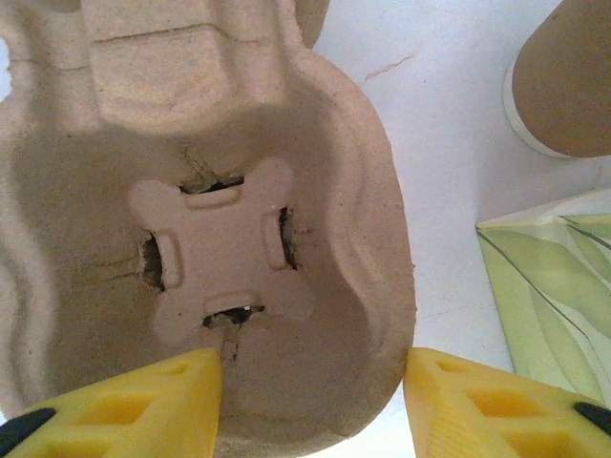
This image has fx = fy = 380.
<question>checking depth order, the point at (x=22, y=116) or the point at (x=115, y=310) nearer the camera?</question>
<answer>point at (x=22, y=116)</answer>
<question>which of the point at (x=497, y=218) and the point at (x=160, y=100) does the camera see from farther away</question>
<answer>point at (x=497, y=218)</answer>
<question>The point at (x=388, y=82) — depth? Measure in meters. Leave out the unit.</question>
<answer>0.177</answer>
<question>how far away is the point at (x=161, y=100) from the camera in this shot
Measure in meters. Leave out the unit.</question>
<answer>0.090</answer>
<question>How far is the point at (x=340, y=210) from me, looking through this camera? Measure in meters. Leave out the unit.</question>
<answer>0.091</answer>
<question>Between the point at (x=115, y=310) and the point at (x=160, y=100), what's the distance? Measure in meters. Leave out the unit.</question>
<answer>0.063</answer>
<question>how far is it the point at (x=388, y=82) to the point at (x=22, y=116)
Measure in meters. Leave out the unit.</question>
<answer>0.145</answer>
